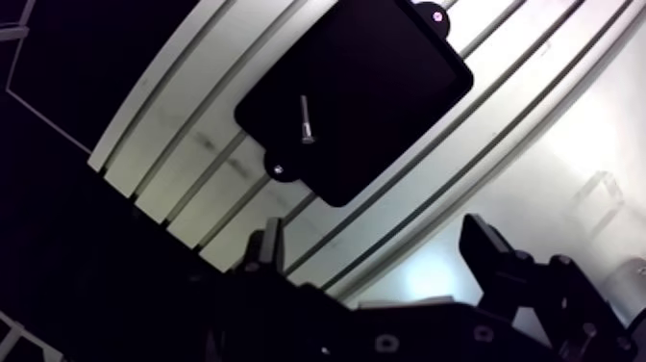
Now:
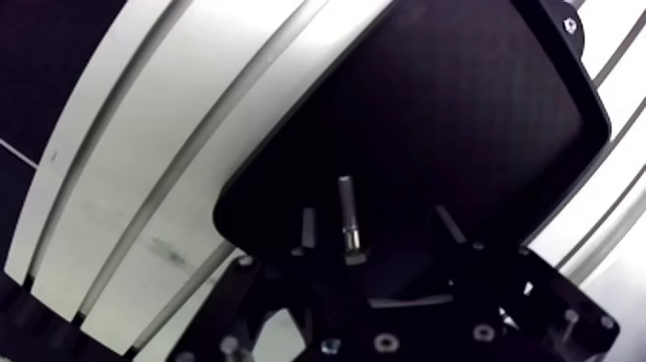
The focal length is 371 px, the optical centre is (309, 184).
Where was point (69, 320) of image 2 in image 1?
[127, 196]
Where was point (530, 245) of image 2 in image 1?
[429, 156]
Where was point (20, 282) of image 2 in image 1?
[97, 170]
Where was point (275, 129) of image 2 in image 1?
[269, 69]
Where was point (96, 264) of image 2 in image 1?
[158, 150]
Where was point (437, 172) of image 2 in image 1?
[356, 98]
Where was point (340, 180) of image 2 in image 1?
[301, 97]
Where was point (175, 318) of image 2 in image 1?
[202, 189]
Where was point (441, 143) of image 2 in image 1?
[357, 82]
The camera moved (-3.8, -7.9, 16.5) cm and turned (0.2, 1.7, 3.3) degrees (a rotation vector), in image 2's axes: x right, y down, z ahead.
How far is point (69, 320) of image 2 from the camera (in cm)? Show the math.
Same point in image 1: (127, 196)
Lens distortion: too large to triangulate
Estimated depth: about 23.3 cm
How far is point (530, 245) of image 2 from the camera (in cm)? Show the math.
Same point in image 1: (429, 156)
Lens distortion: too large to triangulate
Estimated depth: about 22.2 cm
